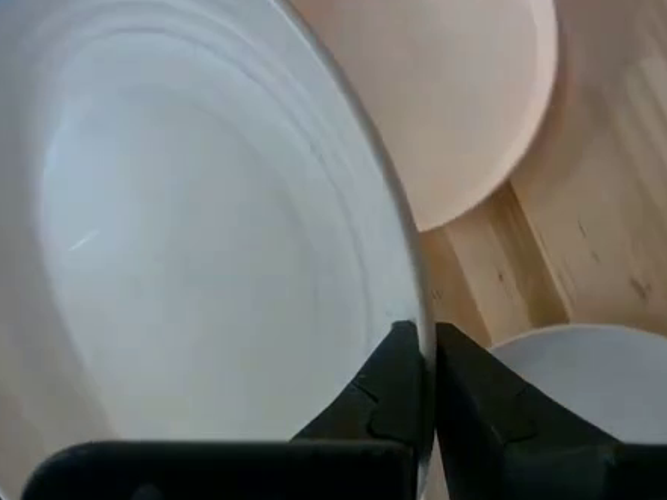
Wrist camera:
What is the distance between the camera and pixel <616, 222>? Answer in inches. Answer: 9.1 inches.
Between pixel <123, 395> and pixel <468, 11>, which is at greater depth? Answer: Pixel <468, 11>.
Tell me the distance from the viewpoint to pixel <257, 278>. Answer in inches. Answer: 5.7 inches.
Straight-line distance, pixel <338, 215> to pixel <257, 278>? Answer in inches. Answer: 1.5 inches.
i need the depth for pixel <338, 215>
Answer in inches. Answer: 4.7 inches.
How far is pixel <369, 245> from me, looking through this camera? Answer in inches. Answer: 4.4 inches.
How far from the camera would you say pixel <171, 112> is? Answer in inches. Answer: 5.7 inches.
